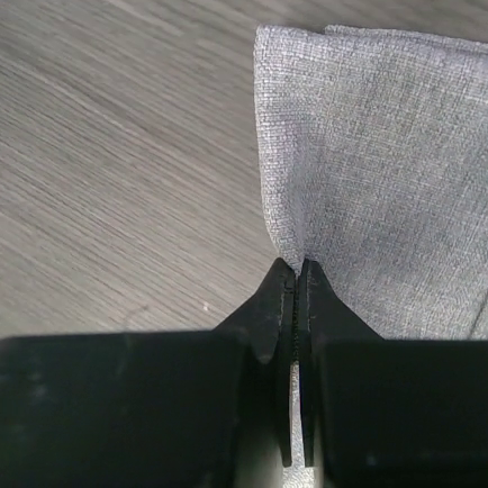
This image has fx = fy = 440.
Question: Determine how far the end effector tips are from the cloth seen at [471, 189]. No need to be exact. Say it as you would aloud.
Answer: Six centimetres.

